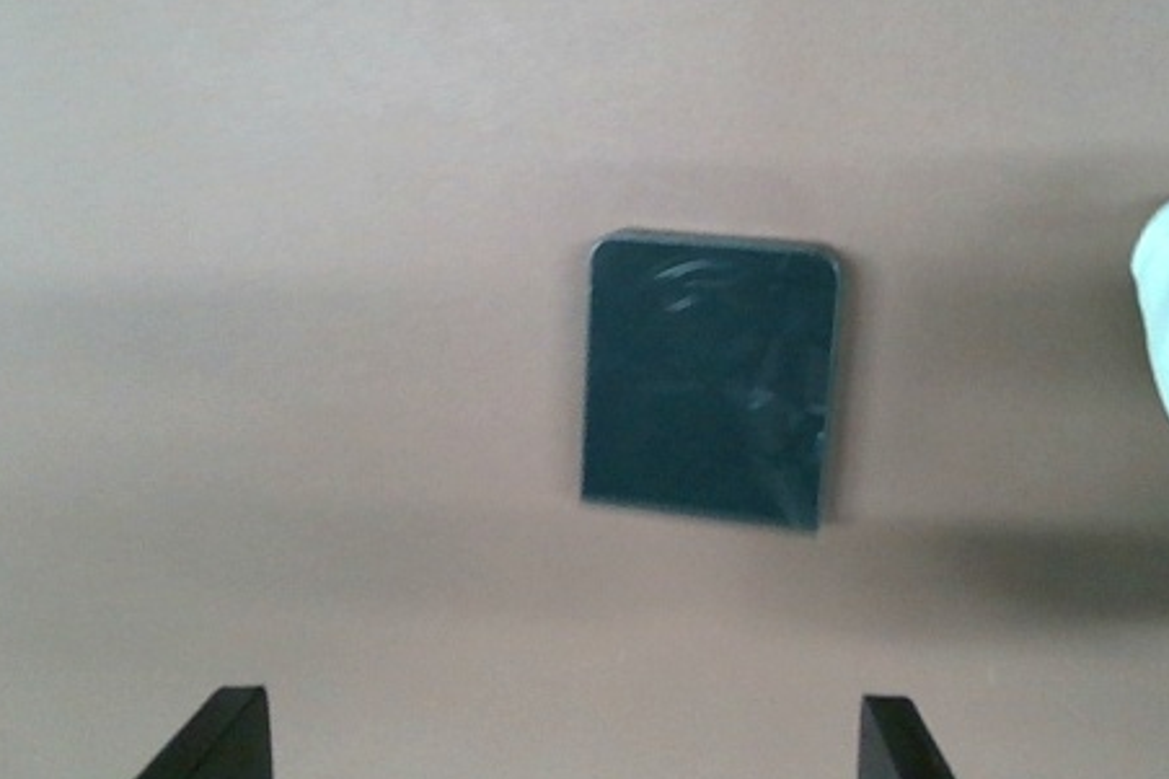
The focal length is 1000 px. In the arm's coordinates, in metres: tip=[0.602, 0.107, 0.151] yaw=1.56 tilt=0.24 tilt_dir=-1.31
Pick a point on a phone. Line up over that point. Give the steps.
Phone: pixel (712, 376)
Where the gripper would land: (710, 467)
Offset right in the picture ≈ 0.001 m
Offset up in the picture ≈ 0.028 m
Picture right, in the arm's axes = (cos(yaw), sin(yaw)) = (cos(1.56), sin(1.56)) = (0.011, 1.000)
Picture up, in the arm's axes = (-sin(yaw), cos(yaw)) = (-1.000, 0.011)
Move = offset right * picture right + offset up * picture up = 0.001 * (0.011, 1.000) + 0.028 * (-1.000, 0.011) = (-0.028, 0.001) m
New position = tip + move = (0.602, 0.107) + (-0.028, 0.001) = (0.574, 0.108) m
Length of the move = sqrt((-0.028)^2 + 0.001^2) = 0.028 m
Lined up already (within 0.02 m)? 0.028 >= 0.02, so no
